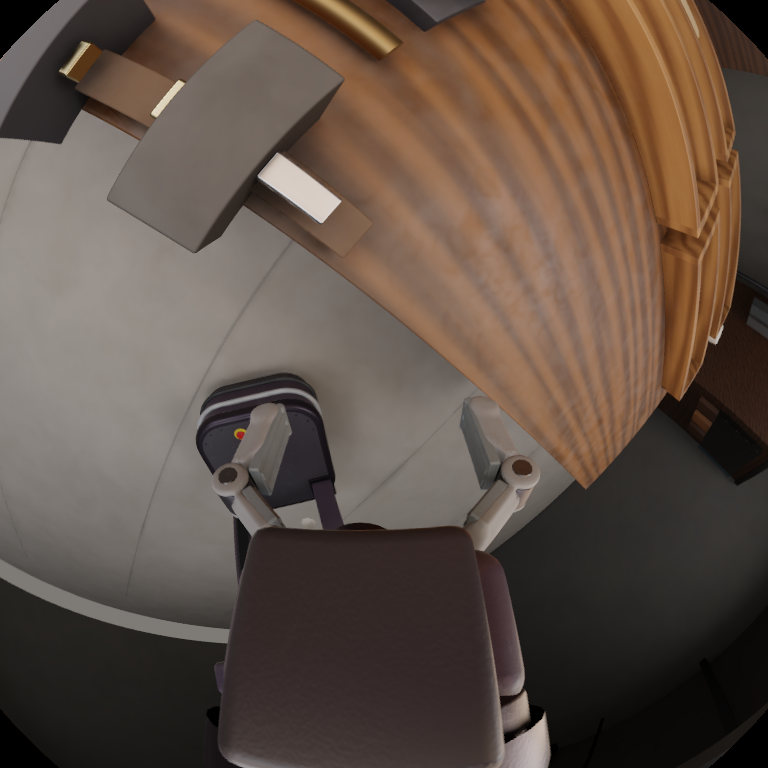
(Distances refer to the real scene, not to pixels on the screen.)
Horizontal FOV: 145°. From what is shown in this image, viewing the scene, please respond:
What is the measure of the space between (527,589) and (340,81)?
4671 millimetres

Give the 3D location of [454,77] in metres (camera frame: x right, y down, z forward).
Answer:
(0.061, -0.265, 0.161)

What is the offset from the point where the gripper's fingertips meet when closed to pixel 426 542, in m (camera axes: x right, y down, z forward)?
(0.009, 0.008, -0.084)

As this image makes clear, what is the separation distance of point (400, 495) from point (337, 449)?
27.82 inches

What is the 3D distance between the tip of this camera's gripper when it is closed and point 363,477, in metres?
1.685

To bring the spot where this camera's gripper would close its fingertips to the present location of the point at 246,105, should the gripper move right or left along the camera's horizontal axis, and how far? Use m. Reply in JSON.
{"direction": "left", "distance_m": 0.061}

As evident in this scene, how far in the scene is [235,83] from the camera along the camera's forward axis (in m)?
0.080

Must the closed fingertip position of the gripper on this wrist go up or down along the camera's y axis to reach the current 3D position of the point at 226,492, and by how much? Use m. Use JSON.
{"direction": "down", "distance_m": 0.021}

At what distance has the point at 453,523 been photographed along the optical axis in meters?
2.575

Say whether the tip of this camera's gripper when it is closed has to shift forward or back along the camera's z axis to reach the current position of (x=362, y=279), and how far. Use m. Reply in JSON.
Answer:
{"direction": "forward", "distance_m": 0.130}

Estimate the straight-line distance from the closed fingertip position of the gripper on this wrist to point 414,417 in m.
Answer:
1.473

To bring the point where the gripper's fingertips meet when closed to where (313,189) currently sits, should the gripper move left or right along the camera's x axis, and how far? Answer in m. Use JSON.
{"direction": "left", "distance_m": 0.036}

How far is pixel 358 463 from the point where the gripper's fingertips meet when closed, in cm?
157.4

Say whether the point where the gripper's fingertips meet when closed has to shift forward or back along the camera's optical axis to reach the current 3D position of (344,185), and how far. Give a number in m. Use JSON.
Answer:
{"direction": "forward", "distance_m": 0.080}

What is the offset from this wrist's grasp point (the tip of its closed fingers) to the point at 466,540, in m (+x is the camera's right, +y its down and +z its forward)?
(0.015, 0.009, -0.084)

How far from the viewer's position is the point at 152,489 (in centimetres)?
123.9

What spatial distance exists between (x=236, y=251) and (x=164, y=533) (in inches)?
70.80

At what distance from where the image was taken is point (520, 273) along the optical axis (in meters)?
0.300

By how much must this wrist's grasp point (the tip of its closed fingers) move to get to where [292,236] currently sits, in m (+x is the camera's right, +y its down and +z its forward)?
(-0.067, -0.127, 0.090)

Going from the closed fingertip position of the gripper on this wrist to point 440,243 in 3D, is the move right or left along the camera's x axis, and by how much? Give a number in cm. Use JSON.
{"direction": "right", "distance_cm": 5.5}
